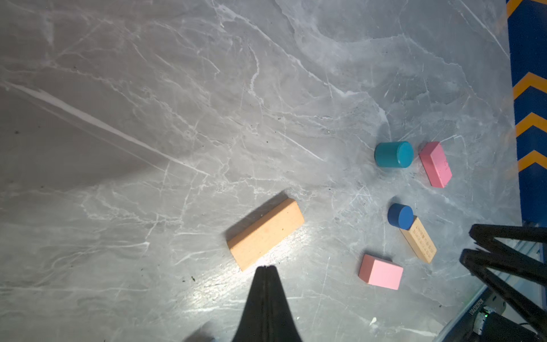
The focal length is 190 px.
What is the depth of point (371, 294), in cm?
26.1
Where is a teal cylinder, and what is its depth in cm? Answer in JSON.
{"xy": [394, 154], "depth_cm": 22.4}
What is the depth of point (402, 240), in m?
0.28
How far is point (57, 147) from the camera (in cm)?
13.3
